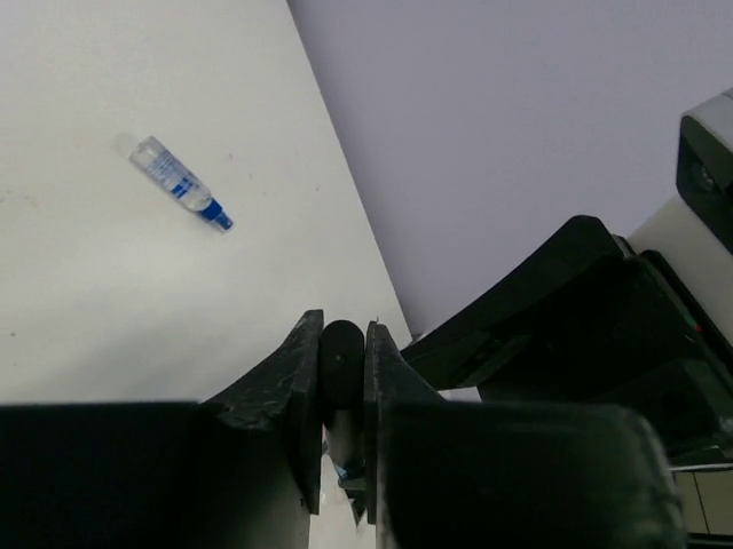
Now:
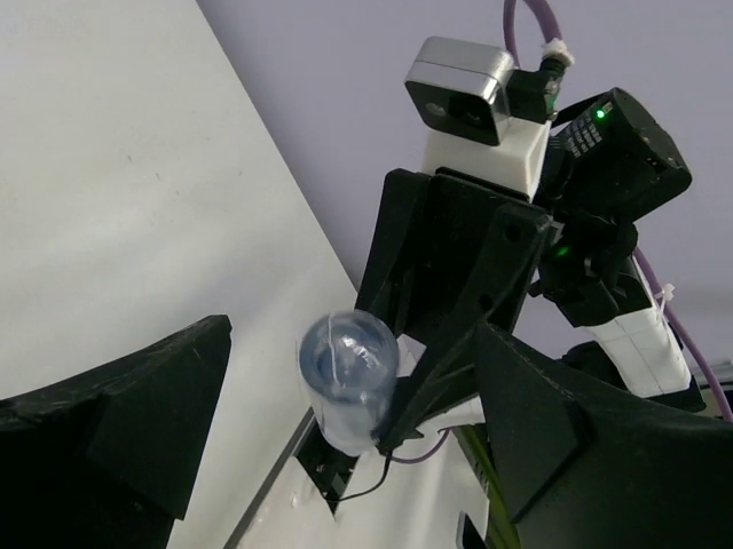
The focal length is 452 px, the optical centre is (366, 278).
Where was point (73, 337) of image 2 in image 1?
[163, 295]
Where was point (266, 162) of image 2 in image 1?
[338, 186]
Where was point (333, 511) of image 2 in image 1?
[357, 522]
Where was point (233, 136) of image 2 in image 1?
[313, 158]
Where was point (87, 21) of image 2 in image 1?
[215, 47]
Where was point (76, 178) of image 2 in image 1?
[186, 166]
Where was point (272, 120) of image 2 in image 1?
[347, 152]
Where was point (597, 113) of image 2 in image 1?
moved
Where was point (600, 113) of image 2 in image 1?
moved
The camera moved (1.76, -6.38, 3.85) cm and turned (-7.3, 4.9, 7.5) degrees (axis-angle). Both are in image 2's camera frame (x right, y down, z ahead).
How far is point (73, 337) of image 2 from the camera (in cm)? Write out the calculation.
Same point in image 1: (163, 295)
Lens distortion: small
Corrected for the turn = (163, 295) rotated by (7.3, -4.9, -7.5) degrees = (115, 267)
Parallax in y = 267 - 337 = -70 px
Pixels from centre = 267 - 278 = -11 px
Depth = (focal length * move down - pixels from centre * move ahead) / parallax = (452 * (-6.38) - (-11) * 3.85) / (-70) = (-2883.76 - (-42.35)) / (-70) = -2841.41 / (-70) = 40.6 cm
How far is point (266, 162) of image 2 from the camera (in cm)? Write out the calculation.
Same point in image 1: (338, 186)
Lens distortion: small
Corrected for the turn = (338, 186) rotated by (7.3, -4.9, -7.5) degrees = (281, 130)
Parallax in y = 130 - 162 = -32 px
Pixels from centre = 130 - 278 = -148 px
Depth = (focal length * move down - pixels from centre * move ahead) / parallax = (452 * (-6.38) - (-148) * 3.85) / (-32) = (-2883.76 - (-569.8)) / (-32) = -2313.96 / (-32) = 72.3 cm
